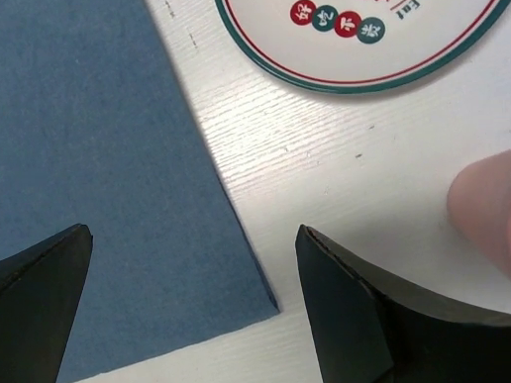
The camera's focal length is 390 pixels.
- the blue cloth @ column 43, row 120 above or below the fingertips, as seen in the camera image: above
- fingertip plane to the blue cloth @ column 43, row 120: 18.9 centimetres
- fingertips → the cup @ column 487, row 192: 15.1 centimetres
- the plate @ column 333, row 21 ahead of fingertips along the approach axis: 18.8 centimetres
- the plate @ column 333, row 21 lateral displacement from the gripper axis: 9.4 centimetres right
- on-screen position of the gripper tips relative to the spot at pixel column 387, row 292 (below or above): above
